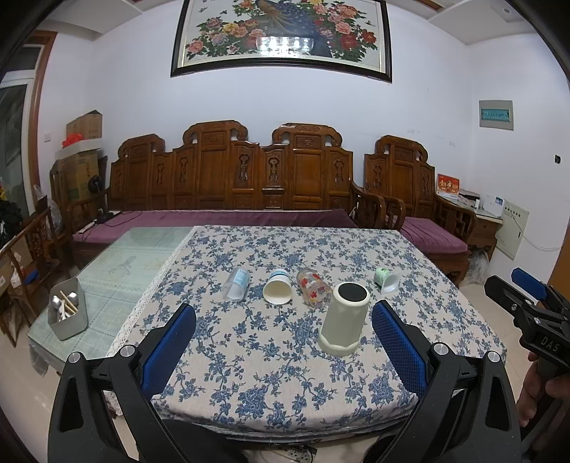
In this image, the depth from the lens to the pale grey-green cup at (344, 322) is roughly 0.35 m.
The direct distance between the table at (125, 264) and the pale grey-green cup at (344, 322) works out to 0.75 m.
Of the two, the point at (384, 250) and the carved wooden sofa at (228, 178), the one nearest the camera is the point at (384, 250).
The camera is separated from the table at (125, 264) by 0.64 m.
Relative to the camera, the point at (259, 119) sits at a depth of 1.45 m.
